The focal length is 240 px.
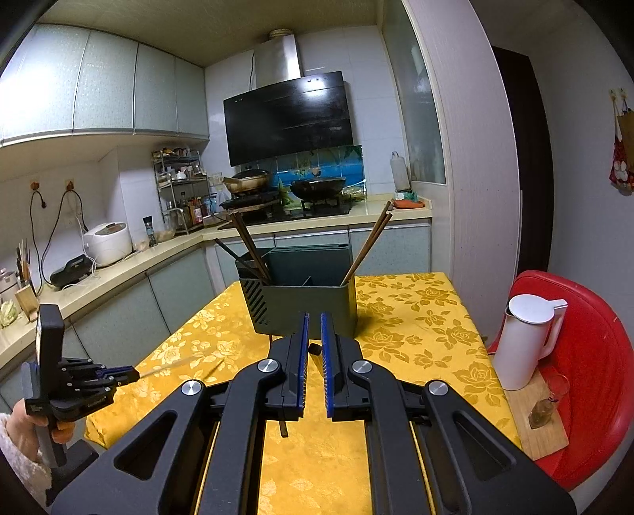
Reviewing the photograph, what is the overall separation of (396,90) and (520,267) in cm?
132.1

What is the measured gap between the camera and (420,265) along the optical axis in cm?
109.1

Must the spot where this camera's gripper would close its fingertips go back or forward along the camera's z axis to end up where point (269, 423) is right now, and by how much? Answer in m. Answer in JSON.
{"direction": "forward", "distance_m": 0.139}

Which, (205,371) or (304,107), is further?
(304,107)

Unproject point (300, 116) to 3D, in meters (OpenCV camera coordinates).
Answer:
(-0.088, -0.906, 1.349)

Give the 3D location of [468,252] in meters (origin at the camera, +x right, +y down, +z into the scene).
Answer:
(0.561, -0.026, 0.764)

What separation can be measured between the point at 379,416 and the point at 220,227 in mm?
1404

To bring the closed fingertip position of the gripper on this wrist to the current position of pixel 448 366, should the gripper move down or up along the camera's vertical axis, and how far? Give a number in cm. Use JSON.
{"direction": "down", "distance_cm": 12.8}

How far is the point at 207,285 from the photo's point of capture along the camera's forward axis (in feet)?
4.296

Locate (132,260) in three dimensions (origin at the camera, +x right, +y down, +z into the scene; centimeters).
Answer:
(-87.5, 0.2, 93.6)

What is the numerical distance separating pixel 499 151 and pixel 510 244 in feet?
1.157

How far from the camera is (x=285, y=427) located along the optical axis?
0.256 metres

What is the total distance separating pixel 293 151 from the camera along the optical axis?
1.438 metres

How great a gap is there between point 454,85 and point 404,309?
0.770 metres

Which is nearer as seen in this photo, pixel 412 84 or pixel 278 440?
pixel 278 440

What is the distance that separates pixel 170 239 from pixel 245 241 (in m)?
1.221

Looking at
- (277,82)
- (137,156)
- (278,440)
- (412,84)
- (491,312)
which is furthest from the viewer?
(277,82)

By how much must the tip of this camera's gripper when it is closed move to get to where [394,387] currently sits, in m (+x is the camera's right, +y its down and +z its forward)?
(0.023, 0.002, -0.065)

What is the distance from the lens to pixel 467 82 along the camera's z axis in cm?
55.5

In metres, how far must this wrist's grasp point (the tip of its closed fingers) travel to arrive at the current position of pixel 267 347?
0.348

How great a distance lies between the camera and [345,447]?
22.2cm

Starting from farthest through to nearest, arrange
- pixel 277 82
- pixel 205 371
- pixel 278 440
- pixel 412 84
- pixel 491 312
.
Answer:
pixel 277 82, pixel 412 84, pixel 491 312, pixel 205 371, pixel 278 440

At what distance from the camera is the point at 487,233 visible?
723mm

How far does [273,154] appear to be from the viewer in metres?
1.466

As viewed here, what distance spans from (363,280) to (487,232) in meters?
0.523

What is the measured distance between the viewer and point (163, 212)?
1388 mm

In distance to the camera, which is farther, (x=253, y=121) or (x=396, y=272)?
(x=253, y=121)
